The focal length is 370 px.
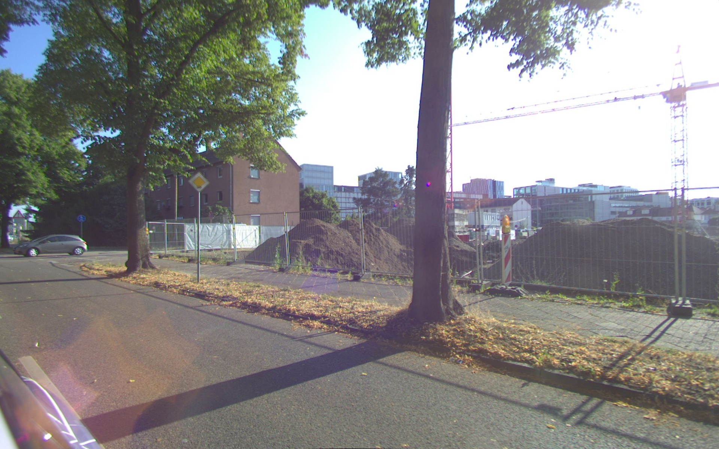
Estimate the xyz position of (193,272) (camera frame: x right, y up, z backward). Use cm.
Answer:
(-569, -169, -1323)

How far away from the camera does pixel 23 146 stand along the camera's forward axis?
35.4 metres

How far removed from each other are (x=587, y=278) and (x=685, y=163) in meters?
79.7

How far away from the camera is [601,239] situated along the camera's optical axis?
47.5 ft

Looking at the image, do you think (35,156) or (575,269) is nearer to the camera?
(575,269)

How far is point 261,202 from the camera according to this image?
42991mm

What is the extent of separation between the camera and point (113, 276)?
504 inches

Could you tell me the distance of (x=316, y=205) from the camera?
71.0 meters

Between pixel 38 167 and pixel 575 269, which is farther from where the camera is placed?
pixel 38 167

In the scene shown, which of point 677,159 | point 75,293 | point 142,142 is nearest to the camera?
point 75,293

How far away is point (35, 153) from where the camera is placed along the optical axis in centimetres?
3810

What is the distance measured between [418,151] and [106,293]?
8512mm

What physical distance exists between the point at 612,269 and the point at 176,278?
14.8 meters

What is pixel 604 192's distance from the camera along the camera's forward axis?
6.77 metres

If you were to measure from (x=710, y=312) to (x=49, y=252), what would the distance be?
32531mm

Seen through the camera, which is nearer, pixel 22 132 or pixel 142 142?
pixel 142 142

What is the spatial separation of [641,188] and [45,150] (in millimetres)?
48399

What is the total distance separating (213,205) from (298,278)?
35191mm

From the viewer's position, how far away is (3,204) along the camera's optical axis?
3896cm

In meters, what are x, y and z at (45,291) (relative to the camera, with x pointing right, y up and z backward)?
(-7.80, -1.67, -9.46)

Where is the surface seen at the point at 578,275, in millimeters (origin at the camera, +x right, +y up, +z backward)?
(8172, -1850, -13600)

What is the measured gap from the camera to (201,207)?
44.9m

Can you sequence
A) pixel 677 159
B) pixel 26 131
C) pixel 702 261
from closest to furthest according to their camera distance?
1. pixel 702 261
2. pixel 26 131
3. pixel 677 159
